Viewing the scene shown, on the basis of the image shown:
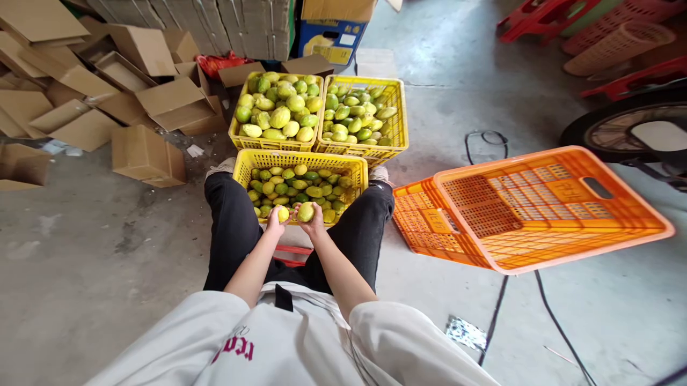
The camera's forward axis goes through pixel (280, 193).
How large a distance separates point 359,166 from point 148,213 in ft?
3.471

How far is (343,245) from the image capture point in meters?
0.405

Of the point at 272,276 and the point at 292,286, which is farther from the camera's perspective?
the point at 272,276

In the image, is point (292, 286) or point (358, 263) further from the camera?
point (358, 263)

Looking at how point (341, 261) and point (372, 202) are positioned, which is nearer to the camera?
point (341, 261)

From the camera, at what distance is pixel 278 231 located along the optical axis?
46.8cm

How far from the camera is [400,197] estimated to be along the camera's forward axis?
2.357 ft

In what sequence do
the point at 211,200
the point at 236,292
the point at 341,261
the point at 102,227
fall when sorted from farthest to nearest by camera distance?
1. the point at 102,227
2. the point at 211,200
3. the point at 341,261
4. the point at 236,292

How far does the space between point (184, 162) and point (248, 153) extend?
1.527 feet

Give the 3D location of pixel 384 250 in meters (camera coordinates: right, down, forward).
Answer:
(0.474, 0.347, 0.762)

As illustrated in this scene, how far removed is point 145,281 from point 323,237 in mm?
891

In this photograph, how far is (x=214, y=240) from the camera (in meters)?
0.405

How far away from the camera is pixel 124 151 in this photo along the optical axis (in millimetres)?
672

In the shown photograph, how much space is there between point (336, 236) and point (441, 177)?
1.498 feet

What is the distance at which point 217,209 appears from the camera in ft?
1.403

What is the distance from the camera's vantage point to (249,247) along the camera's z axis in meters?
0.399

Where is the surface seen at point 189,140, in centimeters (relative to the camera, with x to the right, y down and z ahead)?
(-53.5, -41.0, 97.6)

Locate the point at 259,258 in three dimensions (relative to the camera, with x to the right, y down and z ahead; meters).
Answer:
(-0.048, 0.195, 0.376)

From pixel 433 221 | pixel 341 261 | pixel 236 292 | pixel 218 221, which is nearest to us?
pixel 236 292

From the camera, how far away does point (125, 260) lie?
0.816 meters

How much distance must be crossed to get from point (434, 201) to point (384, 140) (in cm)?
36.7

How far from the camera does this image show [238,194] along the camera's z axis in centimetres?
43.5

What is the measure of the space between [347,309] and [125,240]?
106.7cm
